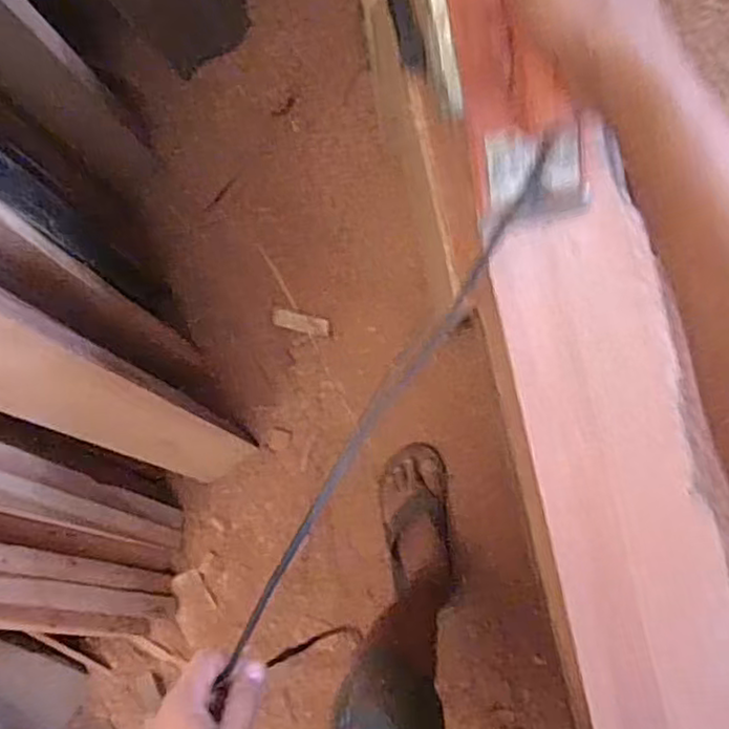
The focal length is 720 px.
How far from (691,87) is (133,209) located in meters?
0.949

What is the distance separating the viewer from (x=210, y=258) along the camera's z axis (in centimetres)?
117.2

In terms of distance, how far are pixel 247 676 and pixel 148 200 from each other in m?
0.812

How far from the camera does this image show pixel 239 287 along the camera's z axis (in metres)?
1.187

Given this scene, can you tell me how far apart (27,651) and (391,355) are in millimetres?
772

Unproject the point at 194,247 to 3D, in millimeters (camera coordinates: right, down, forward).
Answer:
(-281, -194, 1166)

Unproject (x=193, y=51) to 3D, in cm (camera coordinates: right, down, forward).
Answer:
(-25.8, -47.0, 105.9)

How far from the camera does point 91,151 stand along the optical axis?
995 mm

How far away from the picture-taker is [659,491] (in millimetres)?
482

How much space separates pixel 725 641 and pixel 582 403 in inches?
6.99

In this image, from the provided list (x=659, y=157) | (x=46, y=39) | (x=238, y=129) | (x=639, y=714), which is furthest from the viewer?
(x=238, y=129)

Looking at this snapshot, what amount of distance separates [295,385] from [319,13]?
1.884ft

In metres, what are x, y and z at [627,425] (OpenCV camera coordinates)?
(0.173, 0.040, 0.485)

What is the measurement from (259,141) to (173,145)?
0.460 ft

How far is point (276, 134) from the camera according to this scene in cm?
108.5

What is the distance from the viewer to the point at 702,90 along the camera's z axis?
304 mm

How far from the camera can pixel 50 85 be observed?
35.32 inches

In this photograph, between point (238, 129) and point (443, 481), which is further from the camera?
point (443, 481)

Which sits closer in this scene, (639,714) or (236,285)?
(639,714)

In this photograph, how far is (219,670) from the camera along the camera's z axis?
0.521 meters

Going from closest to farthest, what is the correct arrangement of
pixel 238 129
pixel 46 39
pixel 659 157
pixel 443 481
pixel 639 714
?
pixel 659 157
pixel 639 714
pixel 46 39
pixel 238 129
pixel 443 481

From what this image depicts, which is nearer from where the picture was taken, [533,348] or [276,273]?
[533,348]

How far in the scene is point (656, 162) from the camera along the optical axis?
1.025 ft
